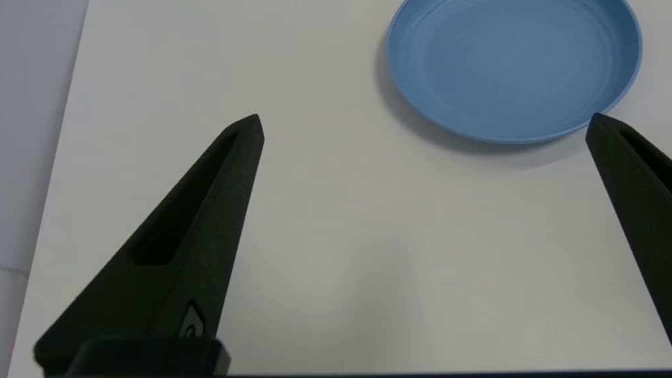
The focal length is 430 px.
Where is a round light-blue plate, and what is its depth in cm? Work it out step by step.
Pixel: (515, 45)
Endpoints: (387, 50), (641, 50)
Span in the image = 641 - 387 = 254 px
Physical span ≈ 19.4 cm
Depth = focal length × physical span / span in the image = 430 × 19.4 / 254 = 32.8 cm
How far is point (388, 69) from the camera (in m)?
0.382
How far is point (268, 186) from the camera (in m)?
0.341
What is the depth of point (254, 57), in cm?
42.0
